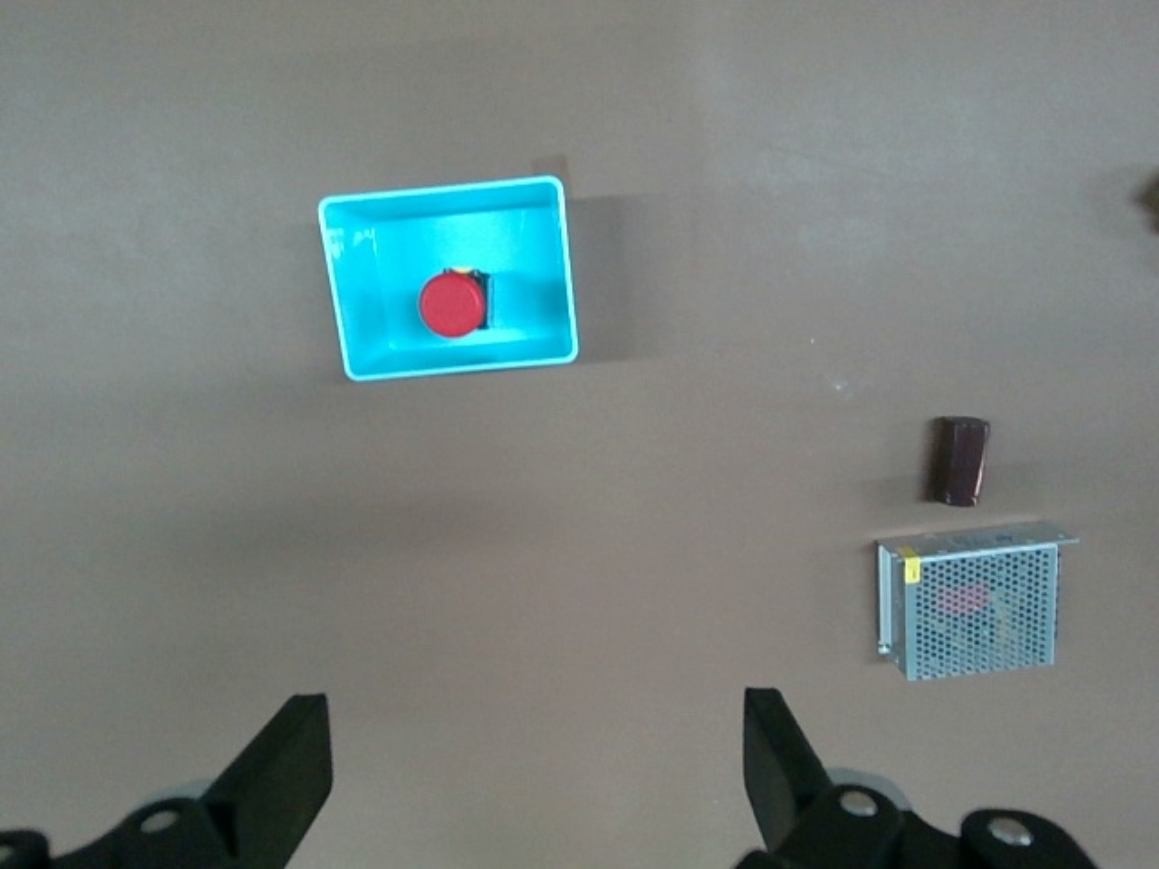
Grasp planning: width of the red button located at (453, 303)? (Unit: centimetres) Maybe 3.7 centimetres.
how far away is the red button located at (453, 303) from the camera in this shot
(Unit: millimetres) Roughly 411 millimetres.
